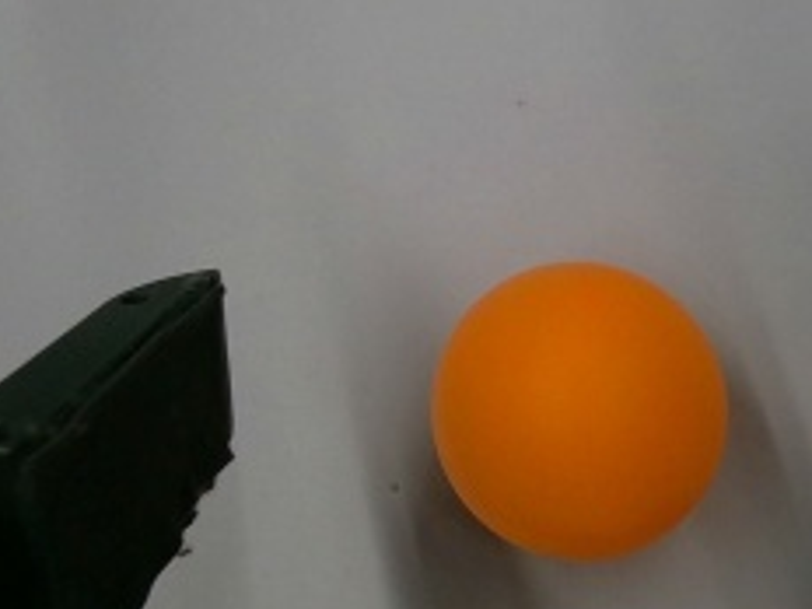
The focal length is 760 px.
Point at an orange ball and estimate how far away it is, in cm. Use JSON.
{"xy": [582, 407], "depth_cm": 8.9}
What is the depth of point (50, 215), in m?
0.15
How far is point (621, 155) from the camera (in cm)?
13.9
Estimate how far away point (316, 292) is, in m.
0.14
